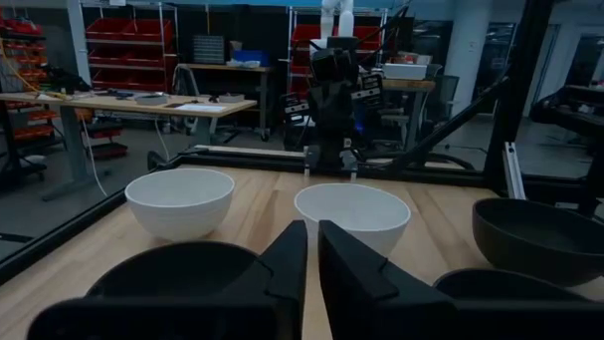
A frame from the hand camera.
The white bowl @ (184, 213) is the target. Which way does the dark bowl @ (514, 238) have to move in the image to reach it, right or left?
left
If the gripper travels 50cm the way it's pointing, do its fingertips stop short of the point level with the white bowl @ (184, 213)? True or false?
False
